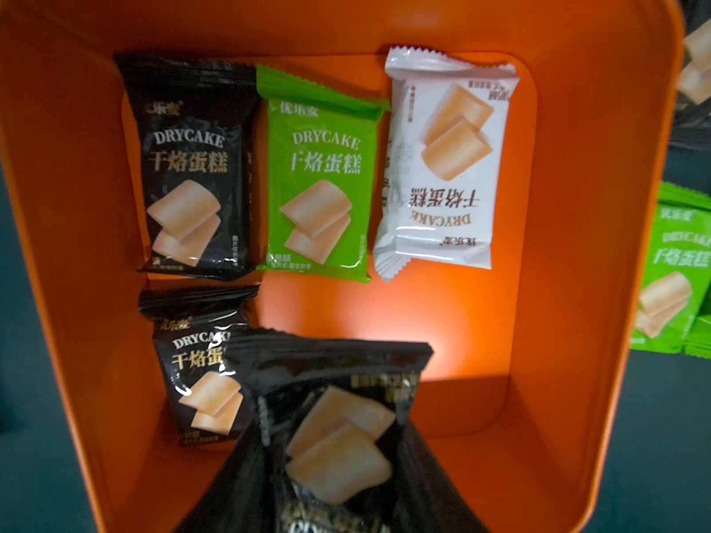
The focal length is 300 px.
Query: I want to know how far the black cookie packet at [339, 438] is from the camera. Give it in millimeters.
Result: About 69 mm
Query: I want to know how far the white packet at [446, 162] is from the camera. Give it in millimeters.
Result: About 122 mm
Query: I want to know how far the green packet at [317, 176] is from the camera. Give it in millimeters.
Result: About 120 mm
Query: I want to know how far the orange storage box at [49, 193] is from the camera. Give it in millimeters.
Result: About 87 mm
